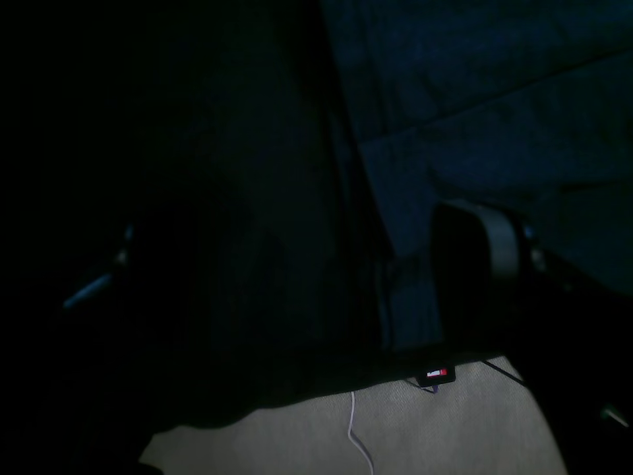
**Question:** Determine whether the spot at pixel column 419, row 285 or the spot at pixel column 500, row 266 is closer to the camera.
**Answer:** spot at pixel column 500, row 266

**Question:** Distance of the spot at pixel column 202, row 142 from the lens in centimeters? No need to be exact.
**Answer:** 16

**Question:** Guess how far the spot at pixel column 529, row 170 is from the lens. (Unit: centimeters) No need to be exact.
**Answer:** 17

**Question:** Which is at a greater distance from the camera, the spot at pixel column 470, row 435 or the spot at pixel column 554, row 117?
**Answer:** spot at pixel column 470, row 435

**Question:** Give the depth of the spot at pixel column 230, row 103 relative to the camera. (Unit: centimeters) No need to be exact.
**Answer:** 16

